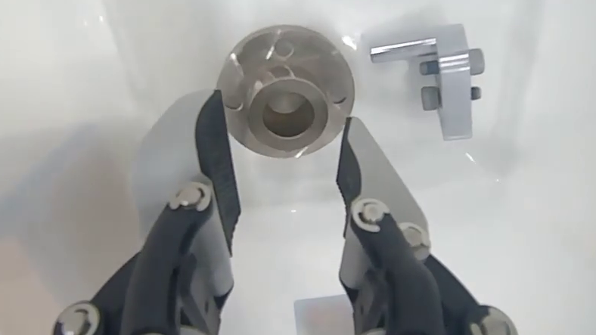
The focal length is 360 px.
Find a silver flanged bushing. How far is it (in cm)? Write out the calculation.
Location: (285, 84)
Edges: (271, 27), (303, 154)
Span in pixels = sqrt((303 - 271)^2 + (154 - 27)^2) = 131 px
True span ≈ 4.9 cm
Depth = focal length * true span / span in pixels = 360 * 4.9 / 131 = 13.5 cm
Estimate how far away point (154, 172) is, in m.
0.105
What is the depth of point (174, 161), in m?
0.106
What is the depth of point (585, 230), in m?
0.191
